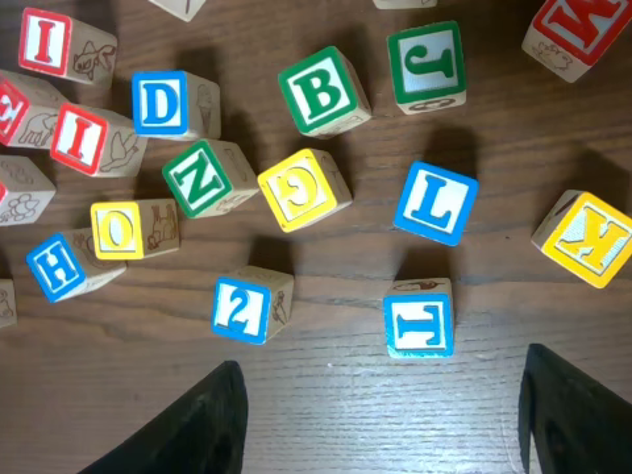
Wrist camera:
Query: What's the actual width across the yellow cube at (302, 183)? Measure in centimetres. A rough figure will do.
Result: About 4 cm.
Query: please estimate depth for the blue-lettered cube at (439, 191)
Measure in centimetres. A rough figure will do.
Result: 18 cm.
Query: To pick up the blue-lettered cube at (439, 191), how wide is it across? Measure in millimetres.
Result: About 29 mm, judging by the image.
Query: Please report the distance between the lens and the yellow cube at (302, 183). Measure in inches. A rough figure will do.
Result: Looks like 8 in.
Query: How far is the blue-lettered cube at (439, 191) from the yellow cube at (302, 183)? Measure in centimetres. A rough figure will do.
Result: The distance is about 6 cm.
